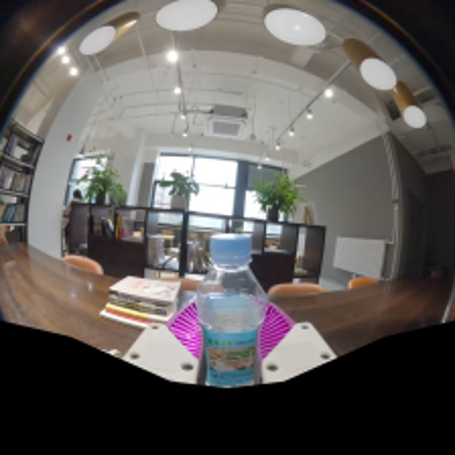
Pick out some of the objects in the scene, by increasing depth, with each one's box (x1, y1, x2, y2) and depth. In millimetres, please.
- book: [110, 276, 181, 307]; 524 mm
- orange chair: [160, 278, 199, 290]; 870 mm
- orange chair: [268, 282, 327, 297]; 917 mm
- orange chair: [347, 276, 378, 288]; 1005 mm
- green potted plant: [77, 158, 126, 205]; 1539 mm
- green potted plant: [252, 175, 305, 221]; 1805 mm
- green potted plant: [160, 171, 199, 209]; 1817 mm
- whiteboard: [333, 238, 386, 278]; 2746 mm
- ceiling air conditioner: [205, 106, 248, 140]; 3142 mm

